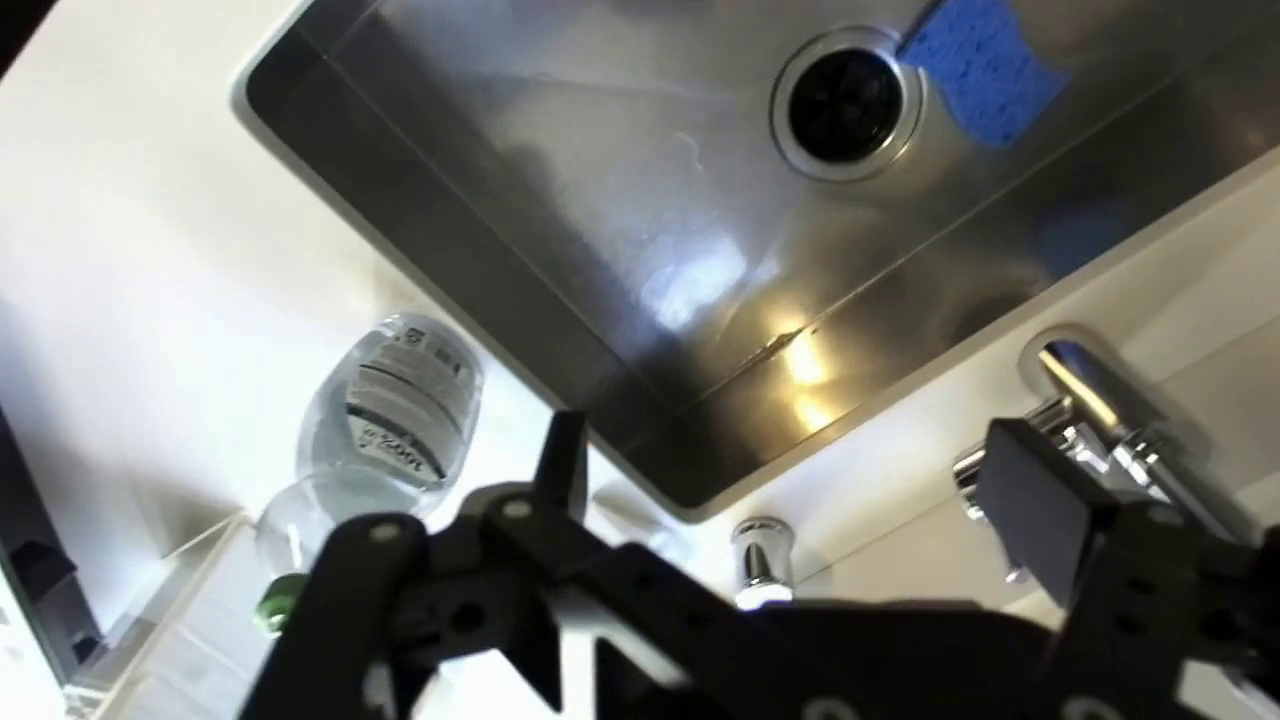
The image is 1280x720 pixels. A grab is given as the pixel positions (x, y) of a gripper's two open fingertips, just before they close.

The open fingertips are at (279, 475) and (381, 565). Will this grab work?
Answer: No

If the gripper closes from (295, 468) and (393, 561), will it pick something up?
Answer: No

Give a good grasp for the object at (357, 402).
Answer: [[295, 599], [339, 523]]

